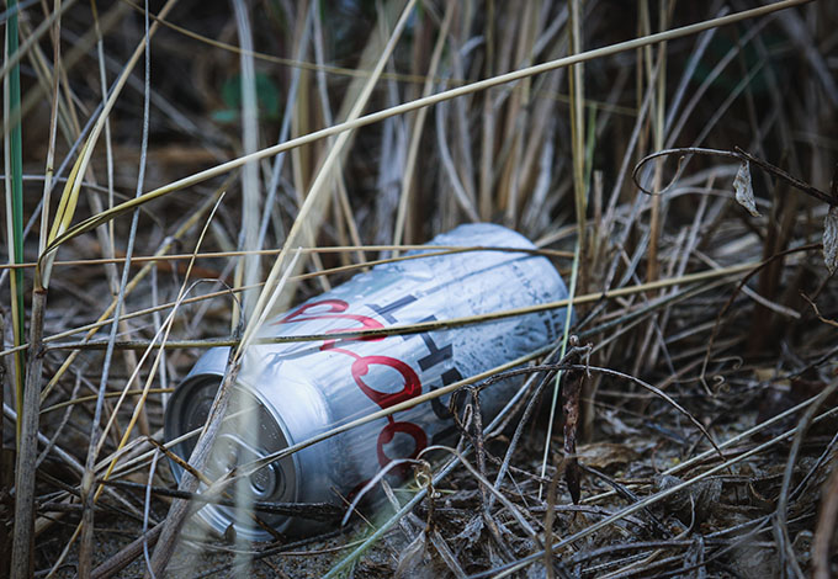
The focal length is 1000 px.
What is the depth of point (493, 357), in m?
0.399
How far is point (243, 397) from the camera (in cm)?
35.5
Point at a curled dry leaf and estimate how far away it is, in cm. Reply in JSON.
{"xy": [831, 239], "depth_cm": 33.7}
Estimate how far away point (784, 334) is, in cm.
46.8
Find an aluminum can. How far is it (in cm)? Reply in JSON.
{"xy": [369, 372], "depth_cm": 36.6}
